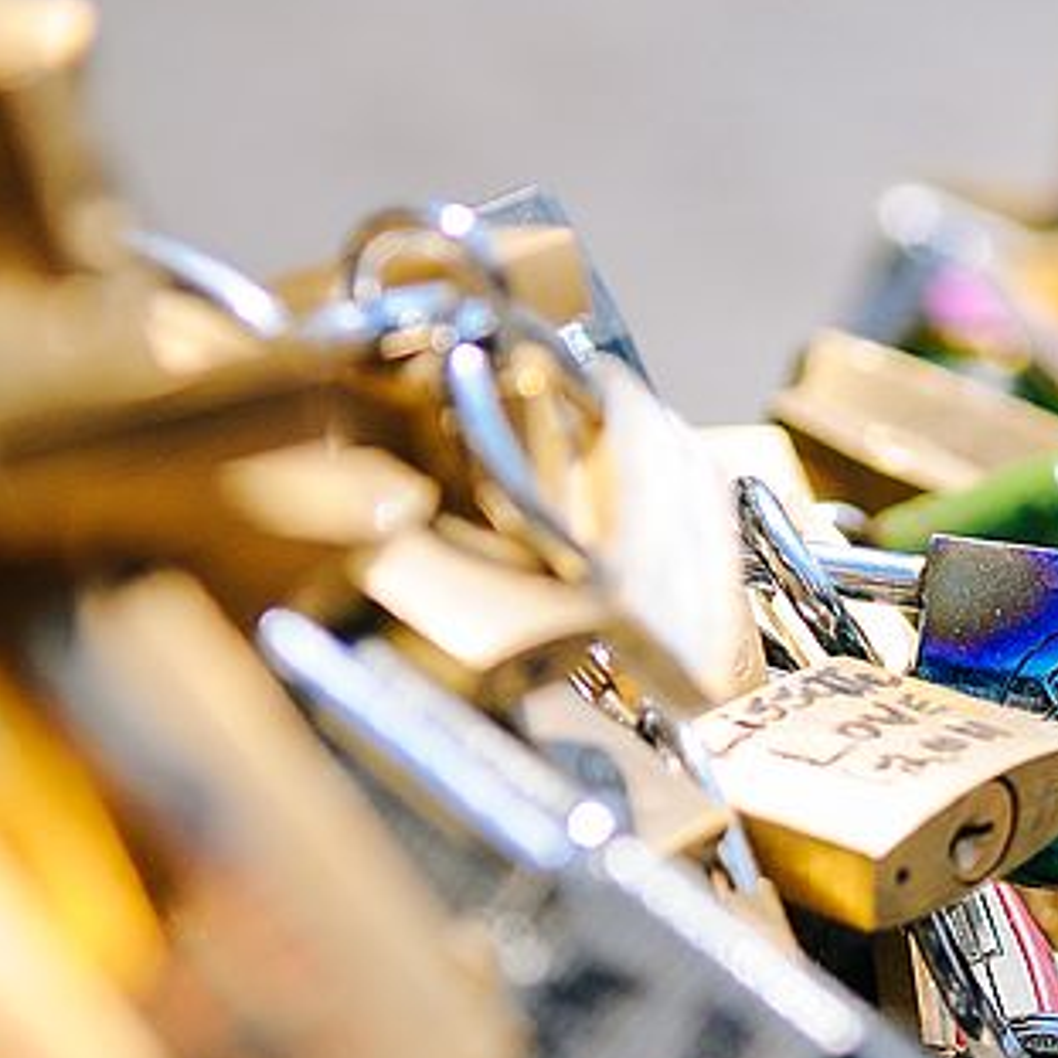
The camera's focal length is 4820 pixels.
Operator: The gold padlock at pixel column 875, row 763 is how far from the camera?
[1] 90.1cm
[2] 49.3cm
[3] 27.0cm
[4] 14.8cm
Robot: 2
